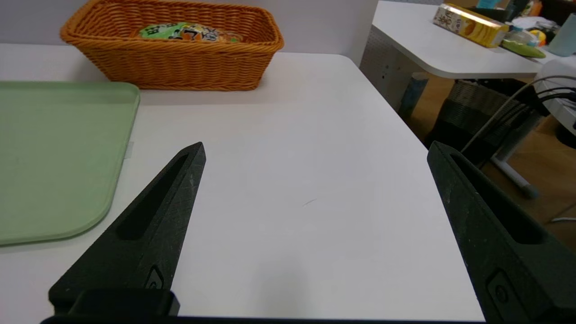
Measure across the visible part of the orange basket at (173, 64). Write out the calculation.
Actual span ≈ 27.1 cm
Edge pixels: (65, 41), (280, 49)
Apparent span = √((280 − 65)² + (49 − 41)²) = 215 px
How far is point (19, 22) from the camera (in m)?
0.492
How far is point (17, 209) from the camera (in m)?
0.270
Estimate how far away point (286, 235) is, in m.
0.289
